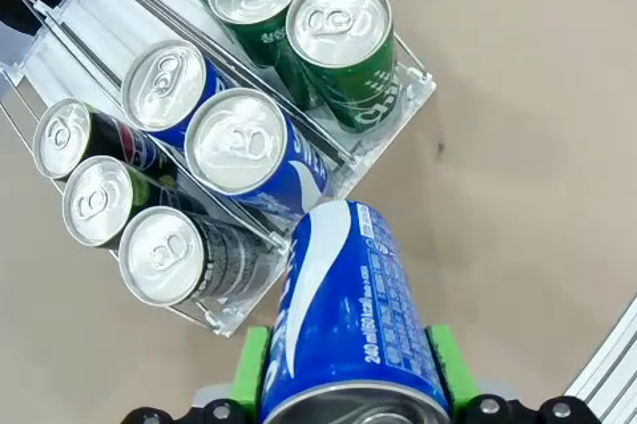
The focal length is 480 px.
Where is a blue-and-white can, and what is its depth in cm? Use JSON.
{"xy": [347, 343], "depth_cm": 11.1}
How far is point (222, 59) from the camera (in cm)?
37.4
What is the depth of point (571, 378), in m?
0.315
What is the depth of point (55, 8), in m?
0.415
